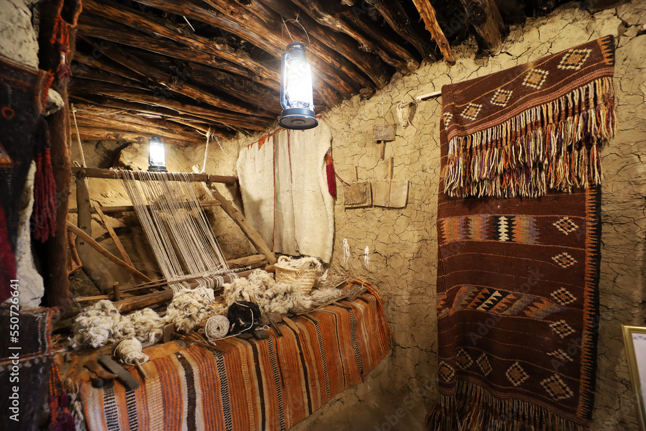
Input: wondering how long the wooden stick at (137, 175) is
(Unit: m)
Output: I'd say 1.13 m.
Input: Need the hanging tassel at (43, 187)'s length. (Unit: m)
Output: About 0.38 m.
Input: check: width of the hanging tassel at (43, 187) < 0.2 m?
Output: yes
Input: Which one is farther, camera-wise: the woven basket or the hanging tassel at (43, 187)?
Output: Probably the woven basket.
